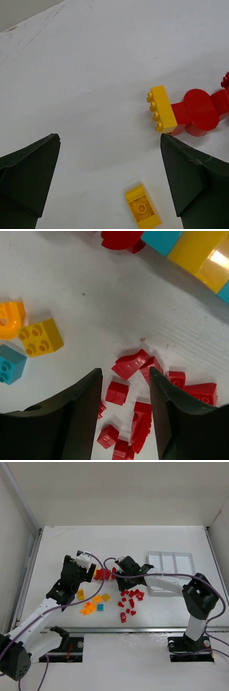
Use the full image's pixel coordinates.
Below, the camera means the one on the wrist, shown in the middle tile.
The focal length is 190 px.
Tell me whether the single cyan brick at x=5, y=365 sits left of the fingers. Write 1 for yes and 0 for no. 1
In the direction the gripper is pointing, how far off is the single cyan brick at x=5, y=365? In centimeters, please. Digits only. 3.1
